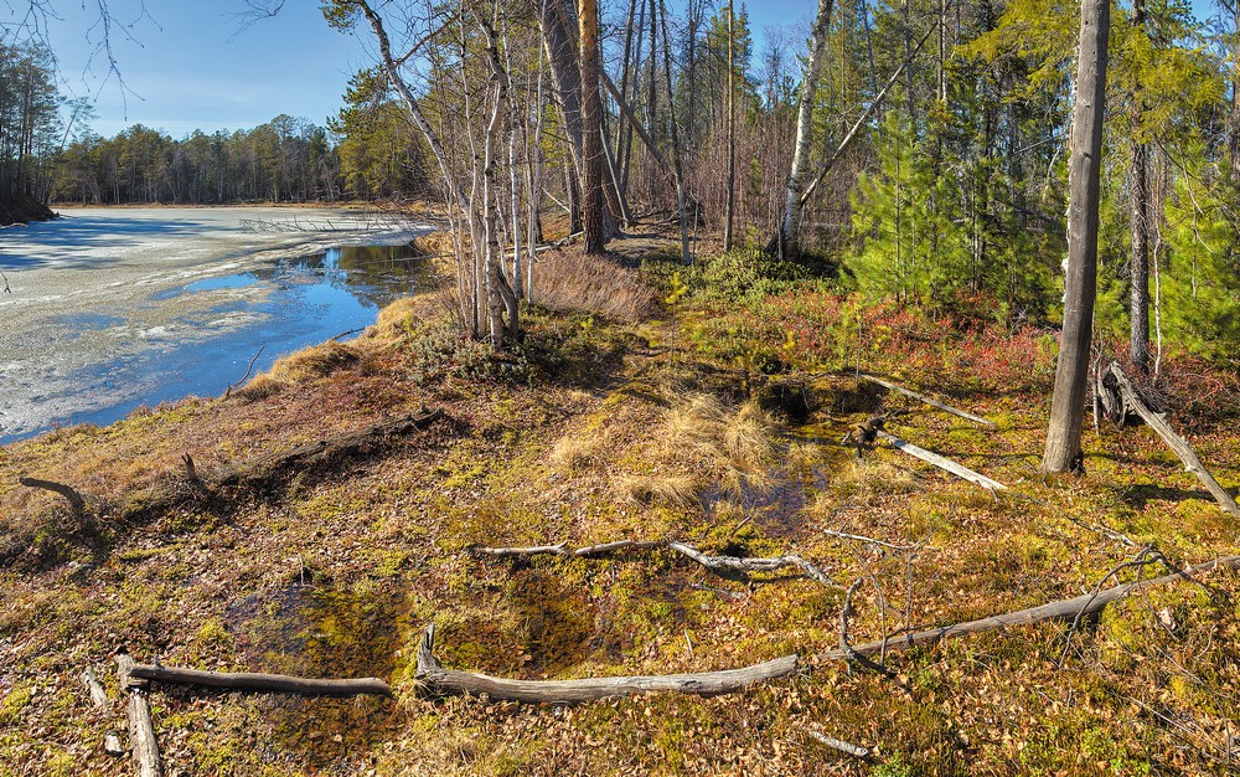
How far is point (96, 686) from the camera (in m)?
3.902
